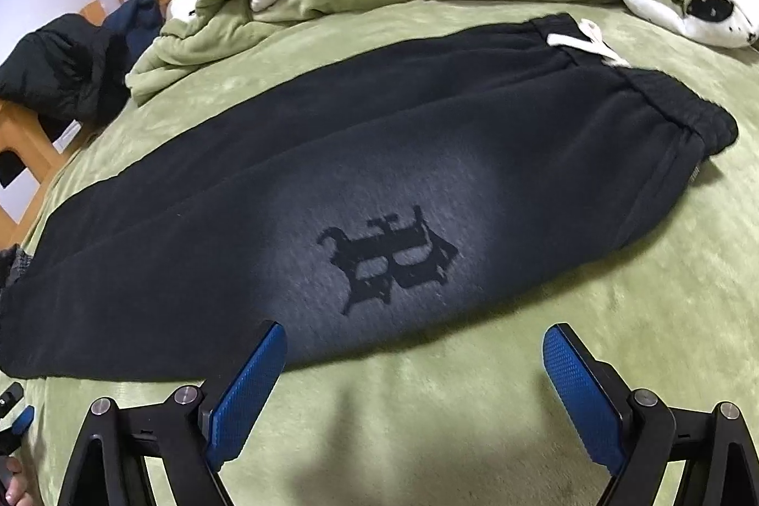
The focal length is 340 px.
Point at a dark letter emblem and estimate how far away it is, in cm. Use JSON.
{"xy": [381, 246], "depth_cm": 18.3}
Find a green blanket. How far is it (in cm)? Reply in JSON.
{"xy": [433, 454], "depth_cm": 13.3}
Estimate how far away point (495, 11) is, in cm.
44.8
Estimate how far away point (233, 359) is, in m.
0.08
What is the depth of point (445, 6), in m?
0.49
